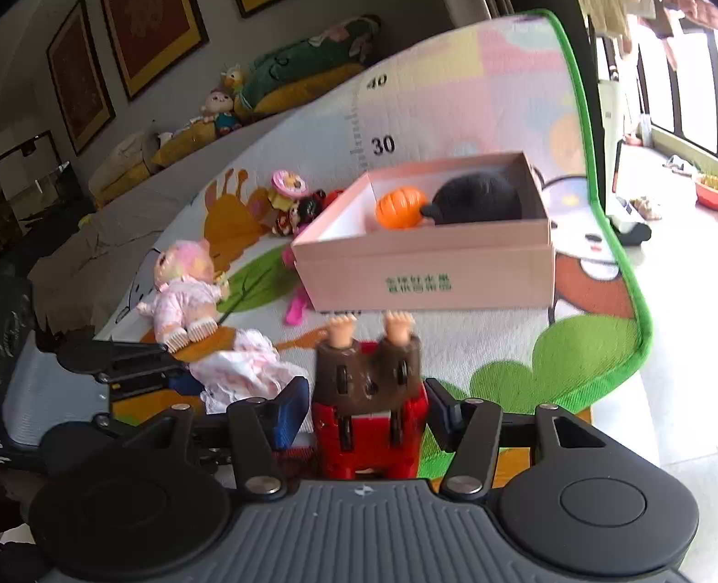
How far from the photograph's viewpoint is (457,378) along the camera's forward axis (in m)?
0.20

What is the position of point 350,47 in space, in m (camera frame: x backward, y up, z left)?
(-0.852, 0.751, 0.027)

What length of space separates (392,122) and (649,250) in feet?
4.29

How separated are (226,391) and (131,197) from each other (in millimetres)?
1853

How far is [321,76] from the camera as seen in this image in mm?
936

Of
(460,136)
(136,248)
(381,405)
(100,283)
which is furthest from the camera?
(136,248)

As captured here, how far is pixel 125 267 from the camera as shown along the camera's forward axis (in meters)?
1.17

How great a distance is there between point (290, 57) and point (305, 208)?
0.81 meters

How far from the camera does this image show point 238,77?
117.3cm

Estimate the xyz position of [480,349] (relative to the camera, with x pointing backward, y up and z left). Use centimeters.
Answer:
(-21.3, -3.8, -8.0)

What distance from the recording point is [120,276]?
1105 mm

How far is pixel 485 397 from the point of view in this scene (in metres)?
0.18

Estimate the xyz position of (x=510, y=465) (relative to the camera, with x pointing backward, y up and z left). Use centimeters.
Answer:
(-14.0, -8.5, -7.4)

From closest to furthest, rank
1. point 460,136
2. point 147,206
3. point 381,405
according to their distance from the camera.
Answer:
point 381,405 → point 460,136 → point 147,206

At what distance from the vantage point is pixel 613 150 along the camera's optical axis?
95.9cm

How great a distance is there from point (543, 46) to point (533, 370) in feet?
1.24

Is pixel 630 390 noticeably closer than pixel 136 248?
Yes

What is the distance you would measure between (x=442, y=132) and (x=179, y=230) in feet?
1.85

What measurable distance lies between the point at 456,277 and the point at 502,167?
196 millimetres

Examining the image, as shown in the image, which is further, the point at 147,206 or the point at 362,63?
the point at 147,206

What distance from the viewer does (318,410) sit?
4.25 inches

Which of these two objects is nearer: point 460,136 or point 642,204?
point 460,136

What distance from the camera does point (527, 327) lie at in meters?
0.21
